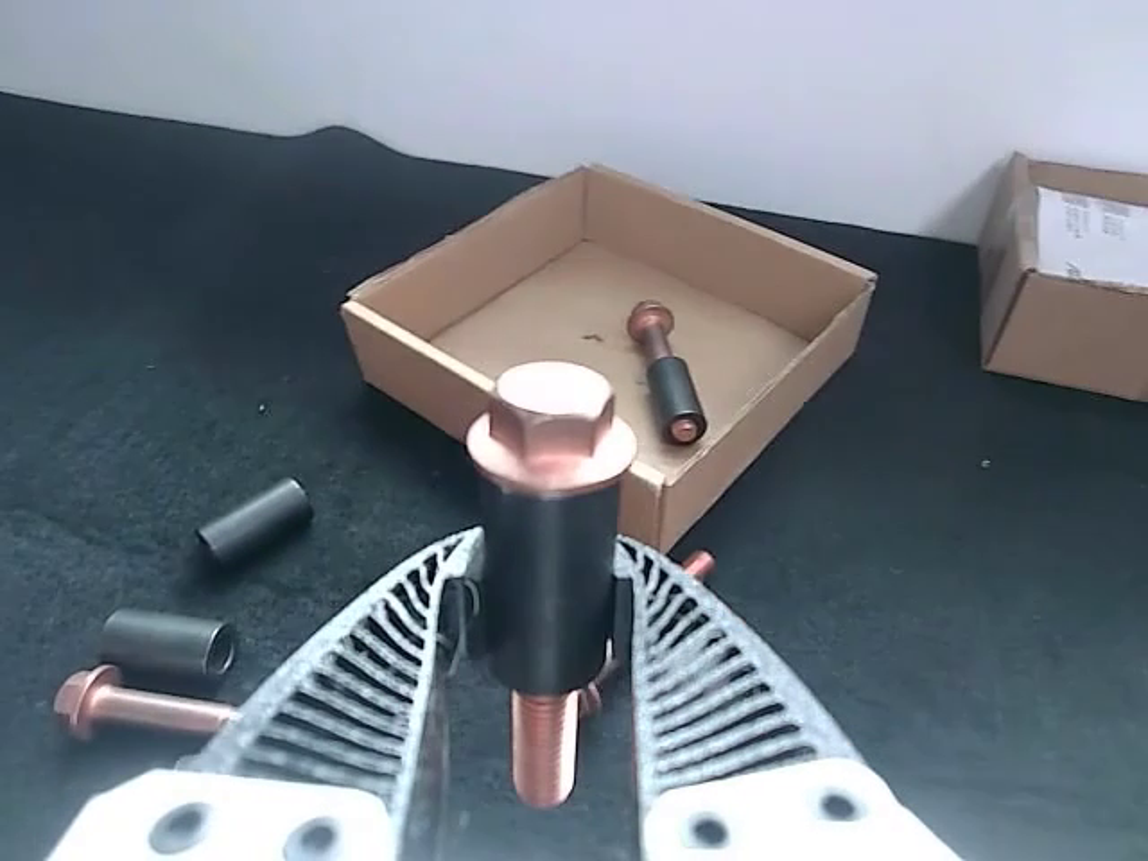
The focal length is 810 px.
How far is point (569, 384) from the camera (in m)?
0.111
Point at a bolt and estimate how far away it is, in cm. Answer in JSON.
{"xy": [94, 698], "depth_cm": 22.9}
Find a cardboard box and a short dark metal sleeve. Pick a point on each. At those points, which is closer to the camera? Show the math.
Cardboard box: at (544, 278), depth ≈ 41.1 cm
Short dark metal sleeve: at (137, 641), depth ≈ 24.4 cm
Comparison: 24.4 < 41.1
Closer to the camera: short dark metal sleeve
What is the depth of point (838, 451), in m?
0.324
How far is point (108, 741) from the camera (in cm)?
23.2
